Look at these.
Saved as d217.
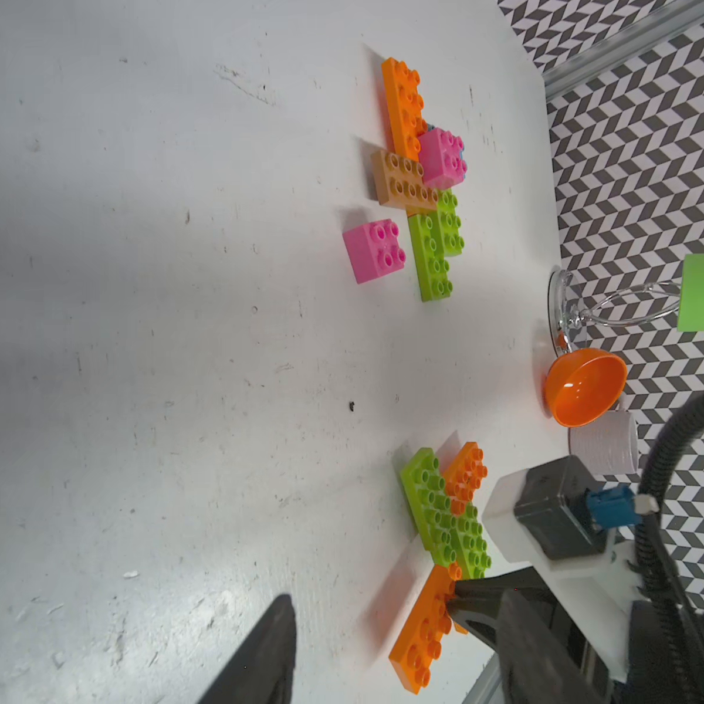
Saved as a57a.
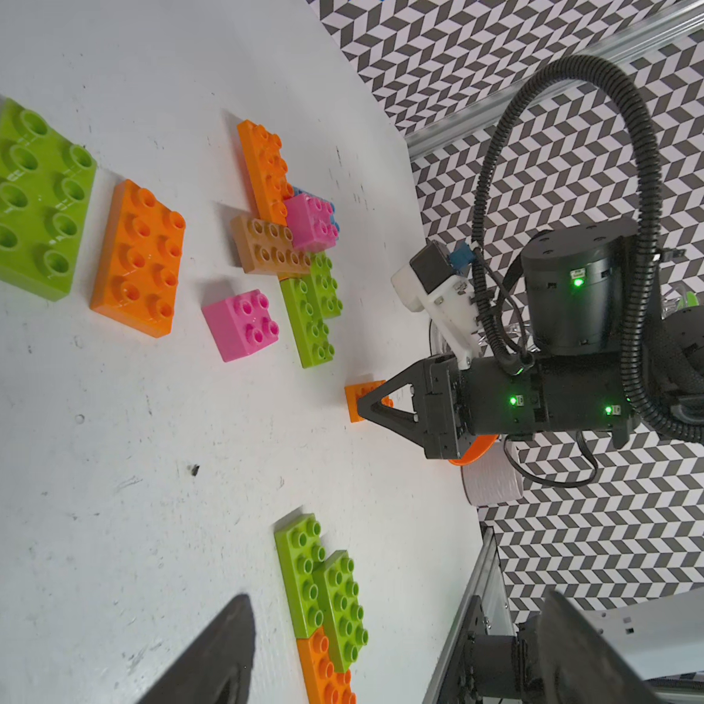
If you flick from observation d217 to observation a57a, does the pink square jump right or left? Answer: left
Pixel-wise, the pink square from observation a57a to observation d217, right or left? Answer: right
